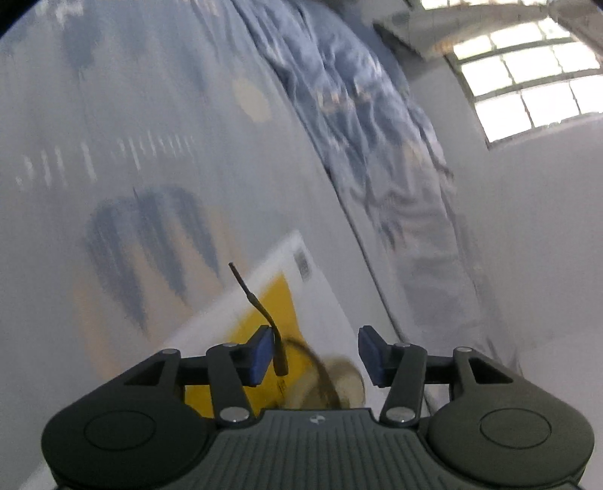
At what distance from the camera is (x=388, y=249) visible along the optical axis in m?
0.708

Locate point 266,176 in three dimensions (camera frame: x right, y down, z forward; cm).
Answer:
(-6.0, -10.6, 32.6)

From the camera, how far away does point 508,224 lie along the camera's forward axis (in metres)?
1.124

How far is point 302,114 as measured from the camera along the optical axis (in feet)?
1.585

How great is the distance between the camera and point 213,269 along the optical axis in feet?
0.700

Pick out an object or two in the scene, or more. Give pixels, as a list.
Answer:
- lace [260, 305]

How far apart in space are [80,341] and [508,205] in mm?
1478

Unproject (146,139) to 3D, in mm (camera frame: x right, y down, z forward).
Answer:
(-135, -100, 178)

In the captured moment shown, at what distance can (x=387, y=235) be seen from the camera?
0.714 metres

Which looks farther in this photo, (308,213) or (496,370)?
(308,213)

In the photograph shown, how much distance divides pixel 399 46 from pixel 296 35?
66.6 centimetres

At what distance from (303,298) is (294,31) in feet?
2.406

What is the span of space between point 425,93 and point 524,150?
545mm

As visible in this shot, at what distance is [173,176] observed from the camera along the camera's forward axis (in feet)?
0.650

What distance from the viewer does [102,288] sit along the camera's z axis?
0.422ft

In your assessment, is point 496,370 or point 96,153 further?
point 96,153

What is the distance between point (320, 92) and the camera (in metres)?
0.595

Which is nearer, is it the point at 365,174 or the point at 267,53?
the point at 267,53
